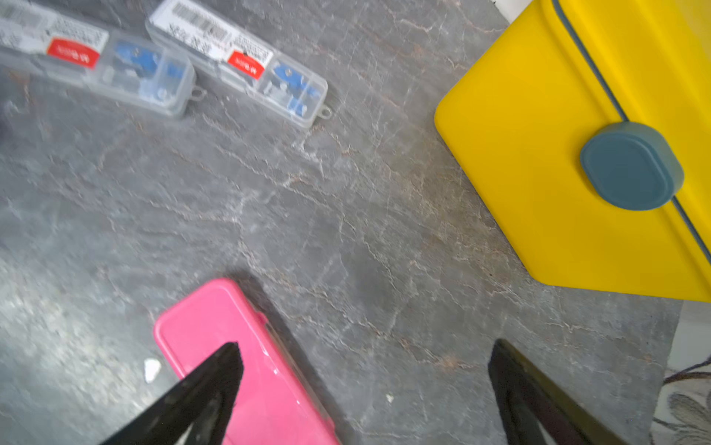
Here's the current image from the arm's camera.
Starting from the current fingertip position, how should the arm move in the gripper frame to reach the pink case at (280, 414)?
Left by 52 millimeters, then down by 88 millimeters, then forward by 27 millimeters.

